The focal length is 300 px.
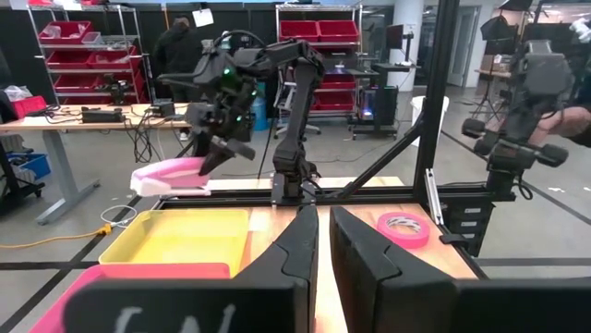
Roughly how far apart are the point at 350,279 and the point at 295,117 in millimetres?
734

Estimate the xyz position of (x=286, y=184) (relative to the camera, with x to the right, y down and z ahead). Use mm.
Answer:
(-31, 42, 832)

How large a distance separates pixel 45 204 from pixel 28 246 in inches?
25.14

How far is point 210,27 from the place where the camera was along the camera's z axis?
3.982 meters

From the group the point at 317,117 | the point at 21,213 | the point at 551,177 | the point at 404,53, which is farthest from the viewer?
the point at 317,117

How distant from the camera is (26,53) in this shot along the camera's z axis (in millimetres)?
3740

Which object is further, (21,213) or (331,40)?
(331,40)

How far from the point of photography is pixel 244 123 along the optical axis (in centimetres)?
58.7

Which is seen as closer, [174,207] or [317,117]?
[174,207]

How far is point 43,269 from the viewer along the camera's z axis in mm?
1856

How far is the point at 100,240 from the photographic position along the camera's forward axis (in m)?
2.132

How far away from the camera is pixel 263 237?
27.95 inches

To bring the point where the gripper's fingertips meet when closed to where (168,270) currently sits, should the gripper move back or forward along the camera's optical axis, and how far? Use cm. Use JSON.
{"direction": "forward", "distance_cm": 41.3}

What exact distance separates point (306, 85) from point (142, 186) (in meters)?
0.470

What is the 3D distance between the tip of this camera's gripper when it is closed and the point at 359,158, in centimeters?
333.4

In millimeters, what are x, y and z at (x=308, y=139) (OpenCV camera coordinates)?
(146, -405, 4030)

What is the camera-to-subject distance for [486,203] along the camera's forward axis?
848 mm

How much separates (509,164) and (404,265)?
924mm

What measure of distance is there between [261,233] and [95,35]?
4328 mm

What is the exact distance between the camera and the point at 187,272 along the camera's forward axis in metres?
0.521

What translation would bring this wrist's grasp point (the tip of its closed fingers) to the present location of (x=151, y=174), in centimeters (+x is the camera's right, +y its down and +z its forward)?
(-26.1, -1.1, 40.2)

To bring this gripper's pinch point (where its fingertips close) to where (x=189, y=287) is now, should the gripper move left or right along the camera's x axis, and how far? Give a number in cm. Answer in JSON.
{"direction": "left", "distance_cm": 2.3}

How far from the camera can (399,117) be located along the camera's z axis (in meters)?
4.205

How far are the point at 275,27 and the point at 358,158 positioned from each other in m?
2.058

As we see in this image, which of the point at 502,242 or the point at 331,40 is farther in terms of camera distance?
the point at 331,40

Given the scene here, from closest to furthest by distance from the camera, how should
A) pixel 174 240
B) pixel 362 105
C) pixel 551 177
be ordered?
pixel 174 240 < pixel 551 177 < pixel 362 105

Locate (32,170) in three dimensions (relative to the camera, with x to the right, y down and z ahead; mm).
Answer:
(-2489, 12, 2774)
